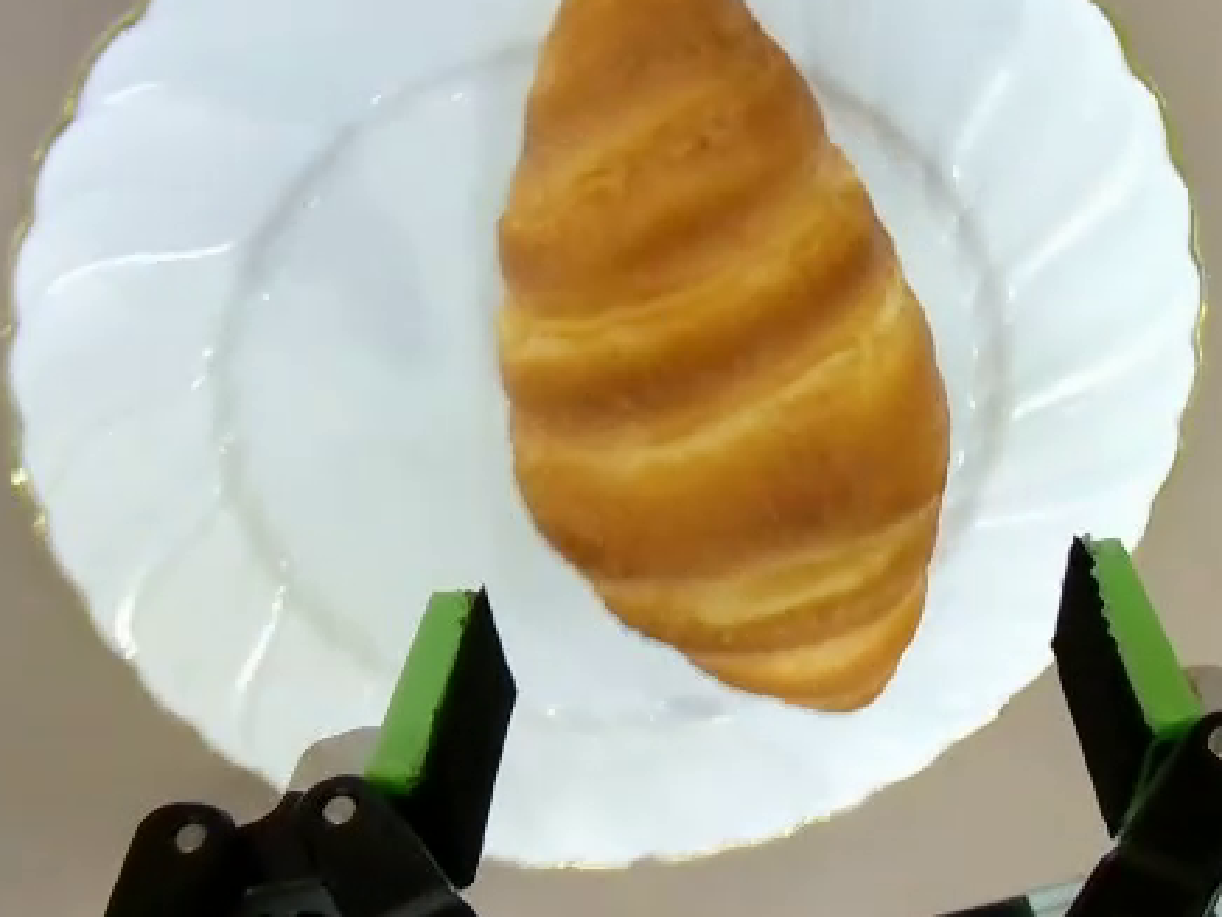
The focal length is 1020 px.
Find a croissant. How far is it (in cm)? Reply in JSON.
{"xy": [730, 419], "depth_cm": 13.7}
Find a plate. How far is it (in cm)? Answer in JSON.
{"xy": [262, 413], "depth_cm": 16.6}
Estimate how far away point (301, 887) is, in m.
0.089
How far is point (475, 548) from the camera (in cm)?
18.5
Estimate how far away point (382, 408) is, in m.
0.170
